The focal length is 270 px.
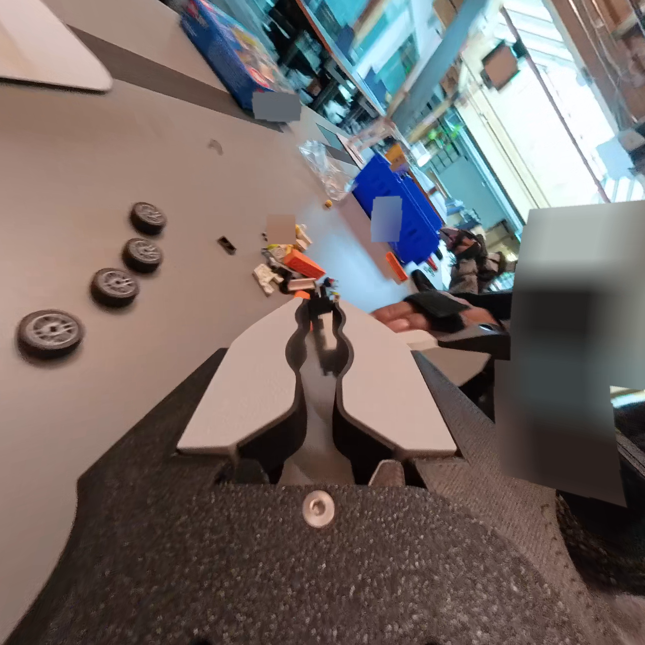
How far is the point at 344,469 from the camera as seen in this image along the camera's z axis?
0.707 feet

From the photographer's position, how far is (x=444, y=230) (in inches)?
55.45

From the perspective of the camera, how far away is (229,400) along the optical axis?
7.4 centimetres

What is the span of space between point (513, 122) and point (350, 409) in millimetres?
6766

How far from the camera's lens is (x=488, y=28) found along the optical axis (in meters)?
4.62

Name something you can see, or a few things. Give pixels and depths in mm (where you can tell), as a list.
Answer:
- grey table [174, 174]: 234 mm
- blue box [226, 52]: 381 mm
- clear plastic bag [324, 171]
- small black lego assembly [323, 335]: 131 mm
- blue bin [418, 216]: 670 mm

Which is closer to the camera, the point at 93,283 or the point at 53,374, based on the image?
the point at 53,374

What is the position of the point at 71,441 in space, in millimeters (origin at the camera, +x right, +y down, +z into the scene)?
(-104, 49, 112)

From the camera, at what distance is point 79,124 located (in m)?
0.19

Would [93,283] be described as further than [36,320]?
Yes

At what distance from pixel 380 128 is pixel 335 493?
1145 mm

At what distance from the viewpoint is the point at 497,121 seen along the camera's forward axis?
4.88 metres

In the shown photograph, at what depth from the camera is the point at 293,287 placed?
0.27m

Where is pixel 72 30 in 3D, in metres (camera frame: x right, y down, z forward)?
(-0.209, -0.244, 0.225)

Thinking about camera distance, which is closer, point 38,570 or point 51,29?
point 38,570

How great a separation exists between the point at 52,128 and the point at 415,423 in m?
0.27

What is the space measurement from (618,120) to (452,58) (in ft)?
14.77

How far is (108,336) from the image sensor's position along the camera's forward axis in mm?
140
